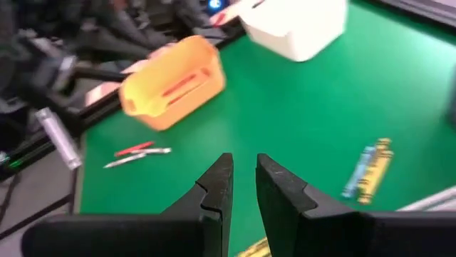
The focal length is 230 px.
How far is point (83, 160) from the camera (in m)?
0.530
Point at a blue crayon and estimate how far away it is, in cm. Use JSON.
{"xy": [368, 153], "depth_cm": 29.8}
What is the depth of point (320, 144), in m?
0.337
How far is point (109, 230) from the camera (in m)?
0.033
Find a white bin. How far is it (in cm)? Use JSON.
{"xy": [293, 26], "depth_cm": 39.9}
